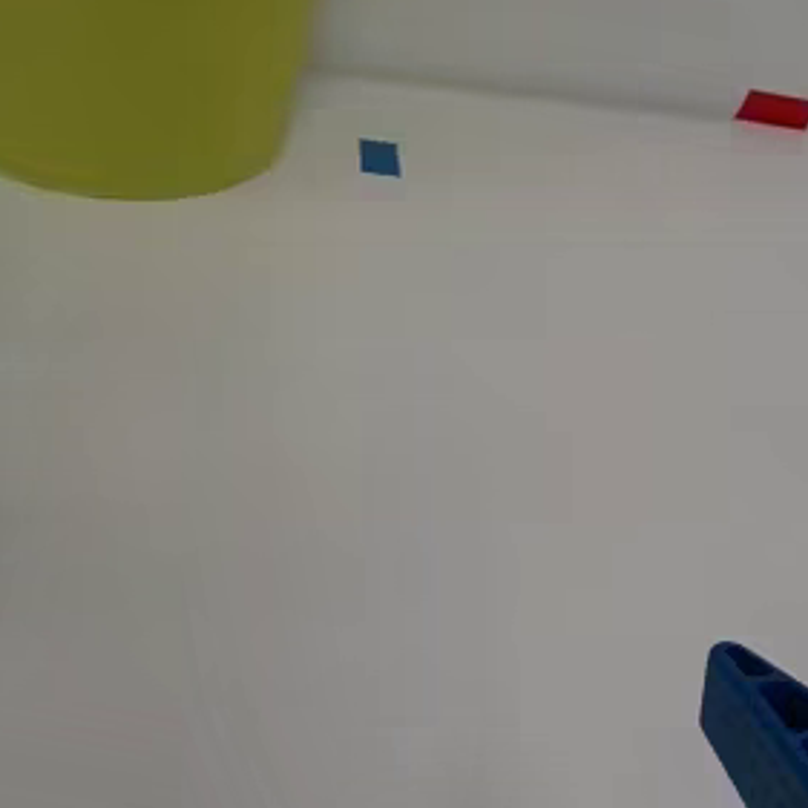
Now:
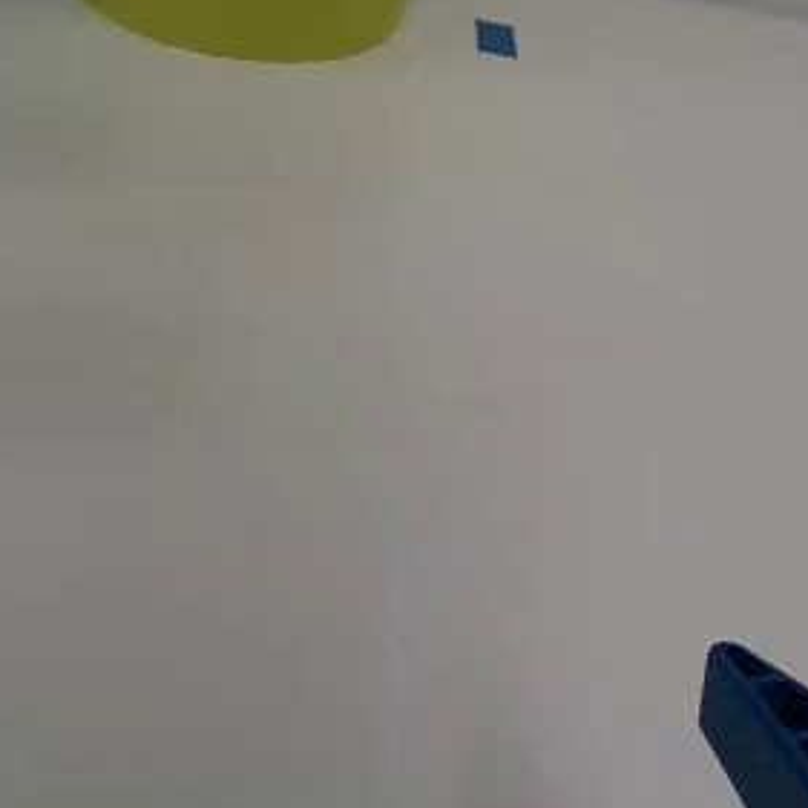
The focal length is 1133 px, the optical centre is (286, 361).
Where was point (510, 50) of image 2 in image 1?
[394, 168]
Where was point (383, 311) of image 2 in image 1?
[277, 456]
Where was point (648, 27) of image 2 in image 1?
[531, 133]
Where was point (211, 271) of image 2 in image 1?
[96, 428]
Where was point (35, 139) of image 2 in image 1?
out of view
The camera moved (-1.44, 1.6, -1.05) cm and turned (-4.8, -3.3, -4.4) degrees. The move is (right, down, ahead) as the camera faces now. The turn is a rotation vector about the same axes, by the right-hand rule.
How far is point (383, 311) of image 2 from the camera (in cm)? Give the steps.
Match in image 1: (277, 456)
Lens distortion: small
Without the rotation = (277, 456) rotated by (4.8, 3.3, 4.4) degrees = (339, 363)
Shift in y = 363 - 311 = 52 px
Pixels from centre = 363 - 361 = 2 px
Depth = (focal length · move down - pixels from centre · move ahead) / shift = (1133 · 1.6 - 2 · (-1.05)) / 52 = (1812.8 - (-2.1)) / 52 = 1814.9 / 52 = 34.9 cm
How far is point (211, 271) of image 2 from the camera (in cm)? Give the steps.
Match in image 1: (96, 428)
Lens distortion: small
Without the rotation = (96, 428) rotated by (4.8, 3.3, 4.4) degrees = (162, 321)
Shift in y = 321 - 271 = 50 px
Pixels from centre = 321 - 361 = -40 px
Depth = (focal length · move down - pixels from centre · move ahead) / shift = (1133 · 1.6 - (-40) · (-1.05)) / 50 = (1812.8 - 42) / 50 = 1770.8 / 50 = 35.4 cm
